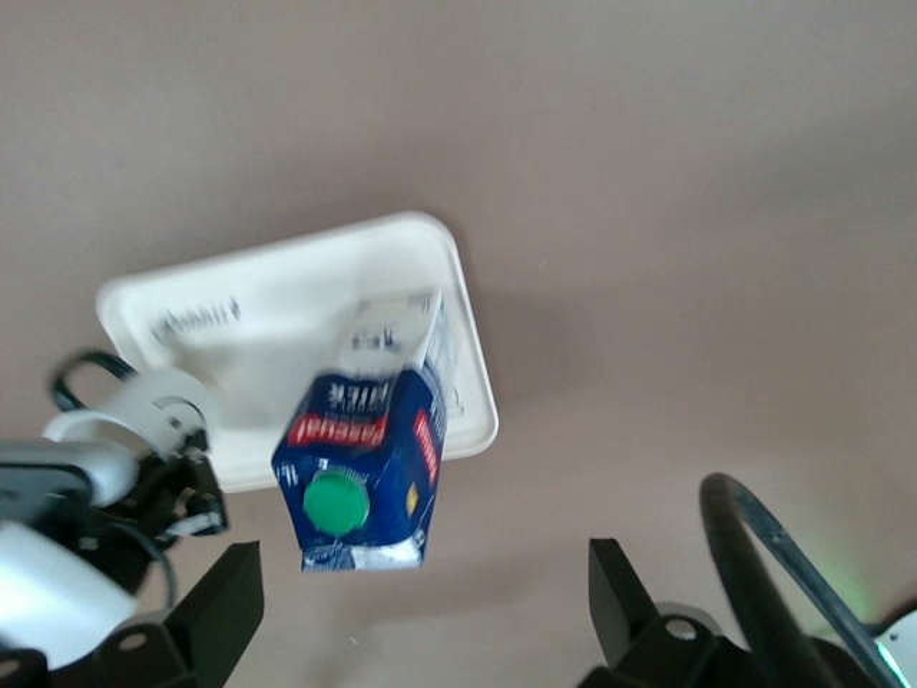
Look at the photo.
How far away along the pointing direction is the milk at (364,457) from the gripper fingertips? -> 11.0 centimeters.
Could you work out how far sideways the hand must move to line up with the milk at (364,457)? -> 3.6 centimeters left, approximately.
